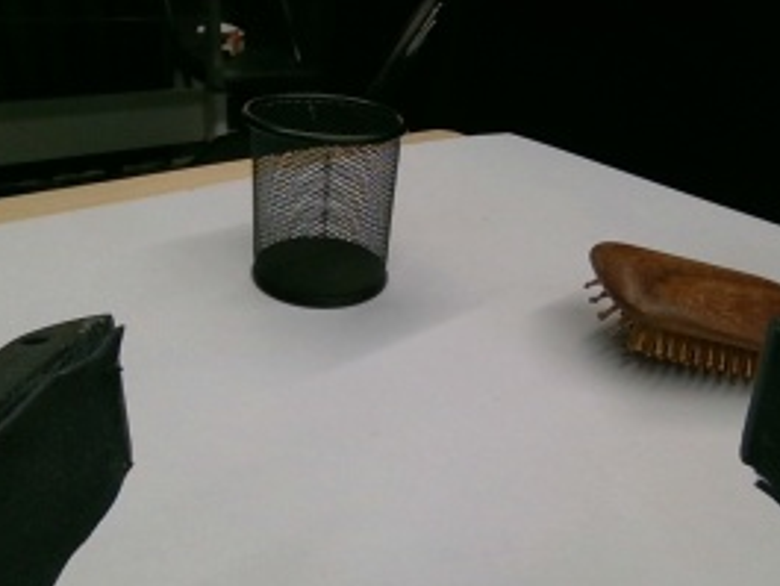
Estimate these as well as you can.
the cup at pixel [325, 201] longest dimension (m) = 0.128
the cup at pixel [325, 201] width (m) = 0.075
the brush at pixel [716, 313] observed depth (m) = 0.311
